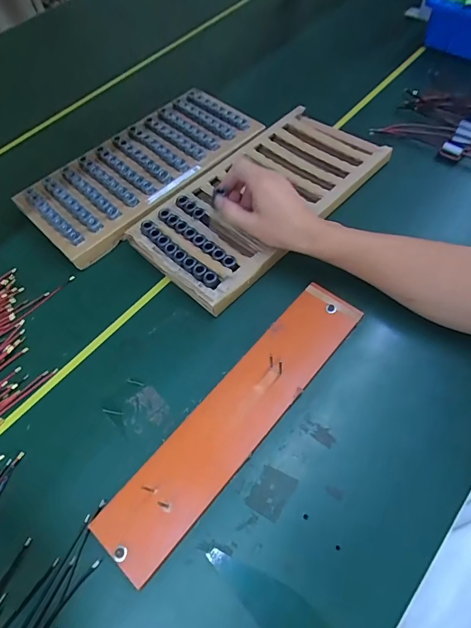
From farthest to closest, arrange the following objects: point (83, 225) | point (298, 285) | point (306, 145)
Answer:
point (306, 145)
point (83, 225)
point (298, 285)

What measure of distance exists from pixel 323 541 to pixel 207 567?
4.10 inches

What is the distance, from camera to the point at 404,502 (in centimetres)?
34.5

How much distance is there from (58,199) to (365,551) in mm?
570

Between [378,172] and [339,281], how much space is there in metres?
0.209

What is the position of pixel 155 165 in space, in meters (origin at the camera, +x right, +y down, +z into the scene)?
(-0.117, -0.218, 0.559)

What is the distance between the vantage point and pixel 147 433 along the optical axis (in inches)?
15.54

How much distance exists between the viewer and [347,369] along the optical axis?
412 mm

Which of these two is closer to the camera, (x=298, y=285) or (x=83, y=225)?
(x=298, y=285)

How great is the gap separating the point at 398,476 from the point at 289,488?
10.3cm

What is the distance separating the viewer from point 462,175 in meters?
0.533

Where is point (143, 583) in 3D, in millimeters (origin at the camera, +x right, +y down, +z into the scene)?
(-78, 229, 323)

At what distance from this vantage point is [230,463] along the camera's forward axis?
370 millimetres

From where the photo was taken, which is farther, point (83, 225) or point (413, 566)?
point (83, 225)

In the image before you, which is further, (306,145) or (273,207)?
(306,145)

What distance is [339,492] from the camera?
0.357m

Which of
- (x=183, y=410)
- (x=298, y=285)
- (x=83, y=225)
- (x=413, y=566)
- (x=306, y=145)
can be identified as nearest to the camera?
(x=413, y=566)

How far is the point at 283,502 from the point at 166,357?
19.3 cm

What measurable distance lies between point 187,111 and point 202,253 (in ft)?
1.026

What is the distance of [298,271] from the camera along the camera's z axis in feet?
1.498

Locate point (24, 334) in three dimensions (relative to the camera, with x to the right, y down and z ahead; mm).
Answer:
(-259, 26, 469)

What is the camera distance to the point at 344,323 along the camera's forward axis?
432 mm

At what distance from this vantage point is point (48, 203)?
1.805 ft
